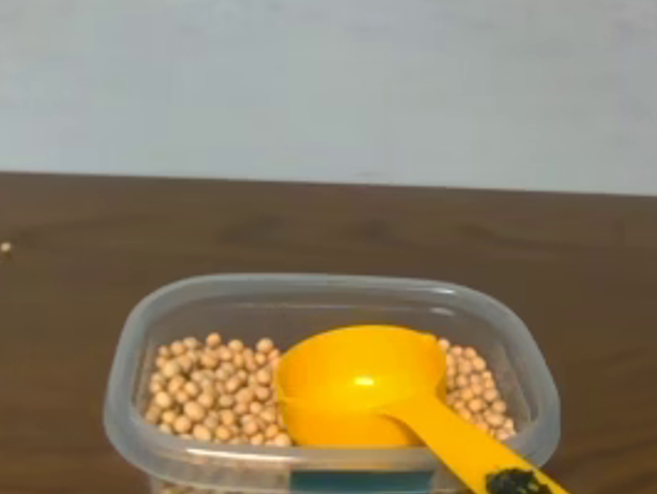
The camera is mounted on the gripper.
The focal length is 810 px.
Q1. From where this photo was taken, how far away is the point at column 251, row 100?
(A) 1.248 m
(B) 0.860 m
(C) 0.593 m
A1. (C) 0.593 m

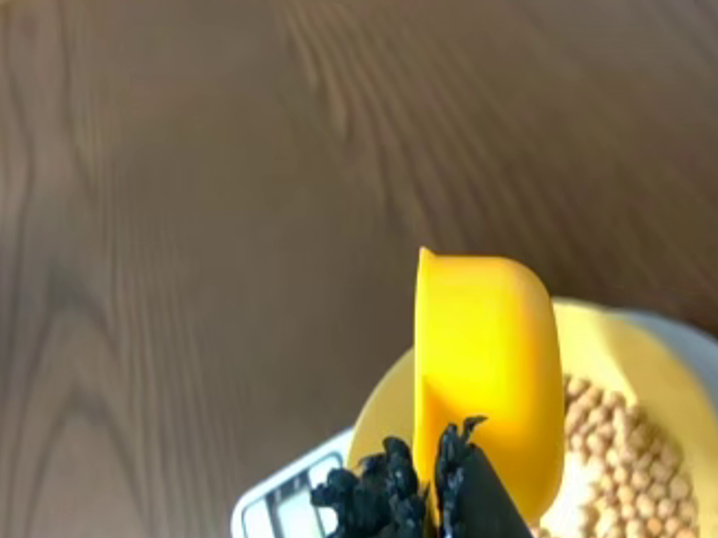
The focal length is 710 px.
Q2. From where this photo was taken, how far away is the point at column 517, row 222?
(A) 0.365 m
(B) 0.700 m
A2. (A) 0.365 m

